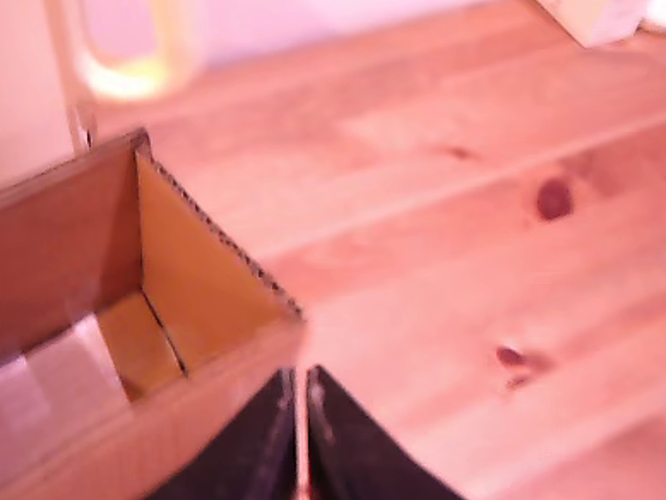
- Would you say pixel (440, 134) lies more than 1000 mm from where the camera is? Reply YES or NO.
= NO.
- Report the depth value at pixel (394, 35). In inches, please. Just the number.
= 25.4
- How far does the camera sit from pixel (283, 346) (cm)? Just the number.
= 27.5
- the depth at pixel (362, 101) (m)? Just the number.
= 0.591
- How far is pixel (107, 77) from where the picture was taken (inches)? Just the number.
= 15.6
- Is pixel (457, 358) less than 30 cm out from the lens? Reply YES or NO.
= NO.
